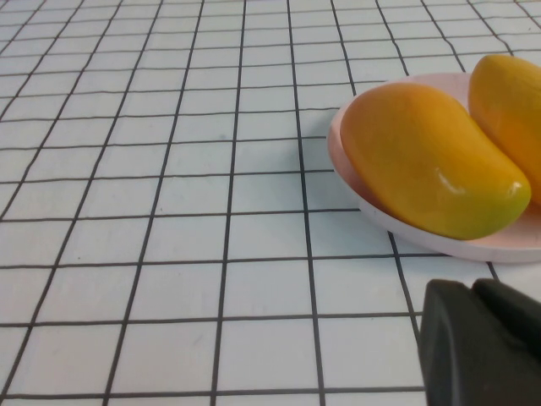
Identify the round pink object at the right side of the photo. The round pink object is a plate.
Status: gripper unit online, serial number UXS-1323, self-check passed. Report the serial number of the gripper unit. UXS-1323
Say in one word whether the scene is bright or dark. Bright
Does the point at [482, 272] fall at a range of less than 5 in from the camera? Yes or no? no
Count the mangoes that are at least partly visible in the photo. There are two mangoes in view.
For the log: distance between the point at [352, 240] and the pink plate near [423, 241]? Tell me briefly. Estimated: 1.6 in.
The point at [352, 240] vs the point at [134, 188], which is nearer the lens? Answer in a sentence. The point at [352, 240] sits closer.
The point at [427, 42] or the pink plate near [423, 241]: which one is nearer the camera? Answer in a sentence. The pink plate near [423, 241] is nearer the lens.
